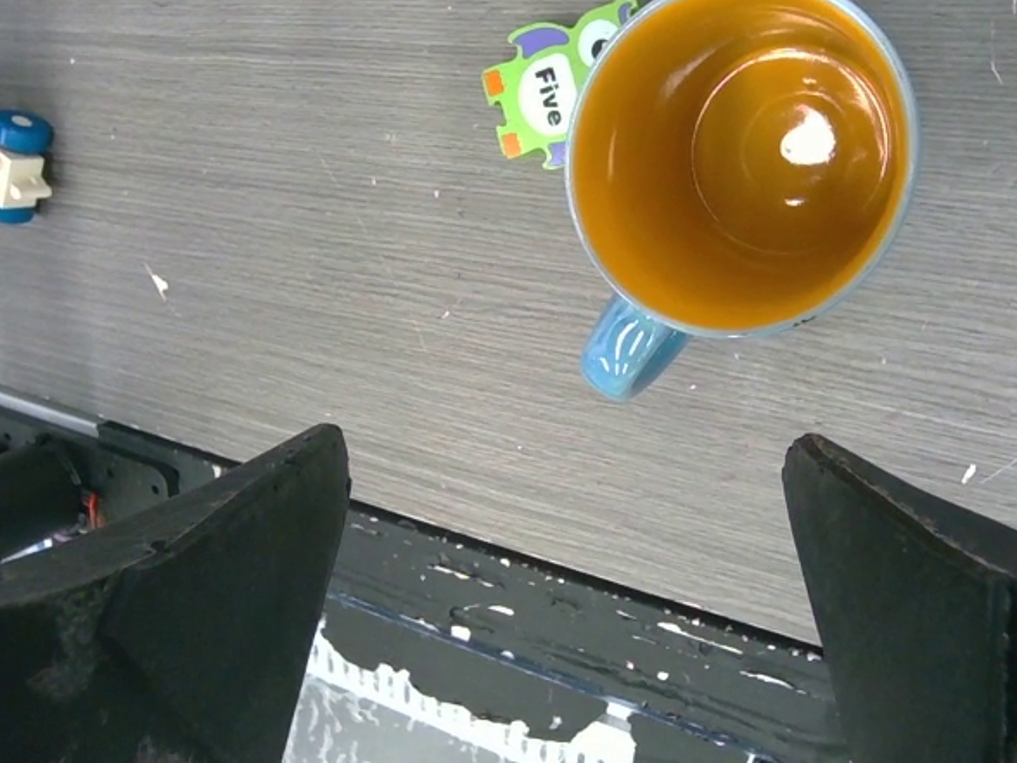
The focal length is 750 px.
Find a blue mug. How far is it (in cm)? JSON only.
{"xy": [742, 130], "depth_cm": 27.5}
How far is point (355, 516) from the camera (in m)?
0.417
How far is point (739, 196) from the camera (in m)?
0.282
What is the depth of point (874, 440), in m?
0.297
